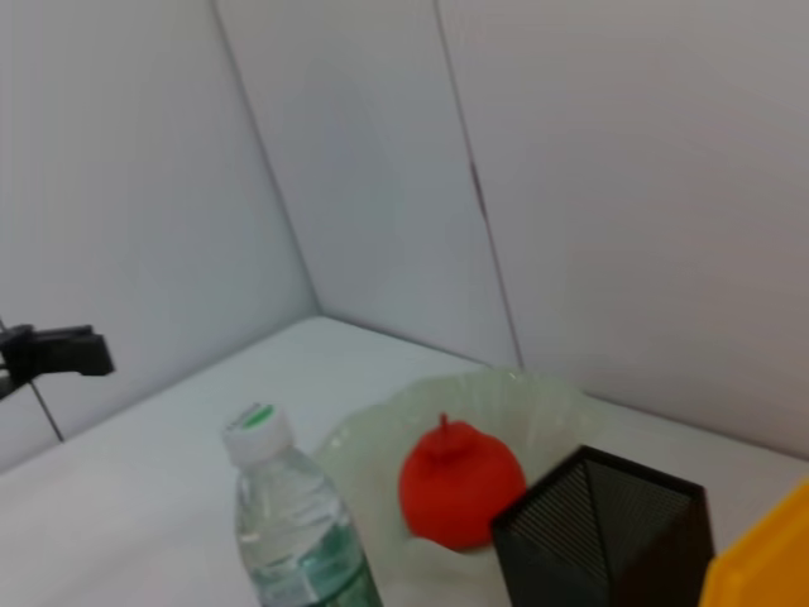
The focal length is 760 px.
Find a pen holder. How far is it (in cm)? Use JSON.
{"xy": [607, 531], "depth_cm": 40.7}
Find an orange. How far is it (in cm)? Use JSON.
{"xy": [459, 483], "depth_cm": 49.9}
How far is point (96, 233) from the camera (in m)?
0.845
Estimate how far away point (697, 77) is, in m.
0.441
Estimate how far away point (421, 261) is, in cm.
75.9
